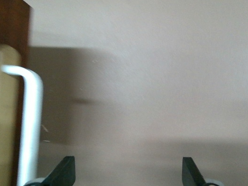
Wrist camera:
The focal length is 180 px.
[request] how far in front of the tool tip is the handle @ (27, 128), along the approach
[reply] 0.7 in more.
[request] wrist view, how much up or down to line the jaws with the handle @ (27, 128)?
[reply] Move 1.0 in up.
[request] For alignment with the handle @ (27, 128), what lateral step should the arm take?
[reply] 4.0 in left, more or less.
